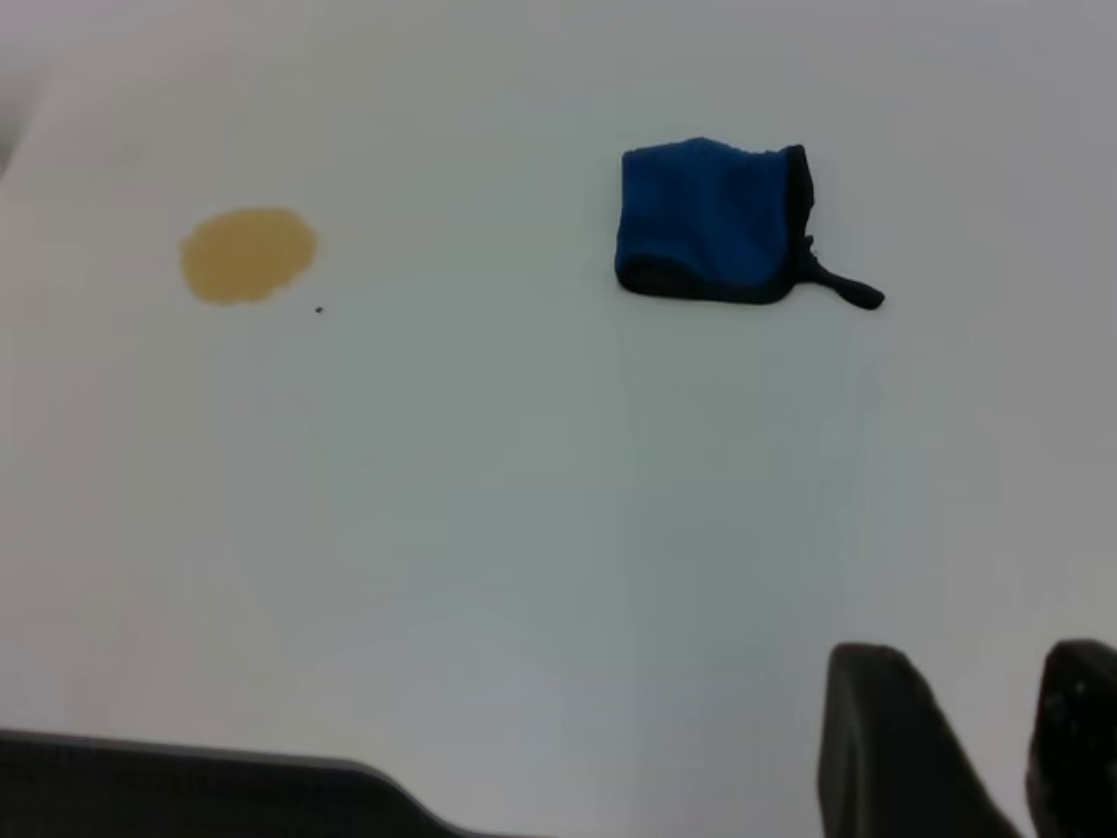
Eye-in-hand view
Input: Setting something down next to the tea stain seen at (250, 255) but not between the tea stain seen at (250, 255) and the blue rag seen at (712, 219), which side of the tea stain seen at (250, 255) should it go, left or right?
Output: left
Input: If you average the pixel positions of the blue rag seen at (712, 219) and the tea stain seen at (250, 255), is the result to the right or left of the blue rag seen at (712, 219)?
Output: left
